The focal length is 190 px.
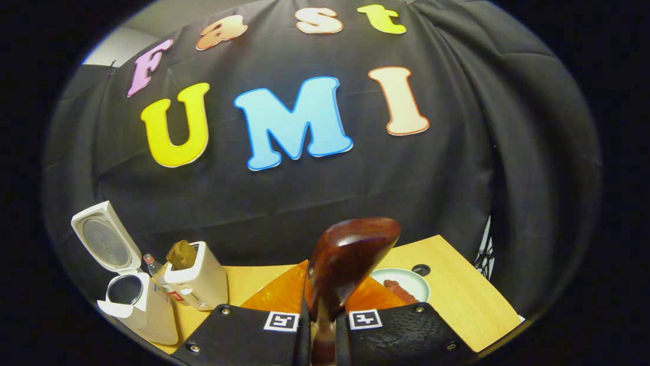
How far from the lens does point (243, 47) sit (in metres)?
0.466

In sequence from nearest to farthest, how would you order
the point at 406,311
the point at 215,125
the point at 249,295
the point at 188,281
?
the point at 406,311
the point at 188,281
the point at 249,295
the point at 215,125

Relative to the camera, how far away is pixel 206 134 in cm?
51.6

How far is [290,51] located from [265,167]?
1.557 feet

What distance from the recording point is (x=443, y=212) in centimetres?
62.2

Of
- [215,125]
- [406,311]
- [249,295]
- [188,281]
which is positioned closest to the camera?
[406,311]

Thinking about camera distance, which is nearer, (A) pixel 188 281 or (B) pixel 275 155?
(A) pixel 188 281

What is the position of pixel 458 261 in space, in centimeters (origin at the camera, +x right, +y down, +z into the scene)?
(37.5, 24.8, 38.8)

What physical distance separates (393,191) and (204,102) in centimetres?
74.4

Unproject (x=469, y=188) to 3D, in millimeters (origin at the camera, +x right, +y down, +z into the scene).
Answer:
(544, 25, 559)

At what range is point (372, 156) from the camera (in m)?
0.601

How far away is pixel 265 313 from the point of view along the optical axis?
2.54 inches

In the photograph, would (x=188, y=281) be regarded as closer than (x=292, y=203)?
Yes

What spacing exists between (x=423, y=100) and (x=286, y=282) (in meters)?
0.729

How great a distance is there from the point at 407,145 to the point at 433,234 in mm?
414

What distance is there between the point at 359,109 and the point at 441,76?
41.3 cm

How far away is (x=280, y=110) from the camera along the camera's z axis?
54.5 centimetres

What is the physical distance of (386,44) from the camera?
51.8 centimetres

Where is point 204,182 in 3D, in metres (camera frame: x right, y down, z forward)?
(-0.418, -0.002, 0.558)

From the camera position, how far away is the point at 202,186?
1.838 feet

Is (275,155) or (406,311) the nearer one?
(406,311)

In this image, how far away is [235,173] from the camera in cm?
57.0

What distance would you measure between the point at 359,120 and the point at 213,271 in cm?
68.1
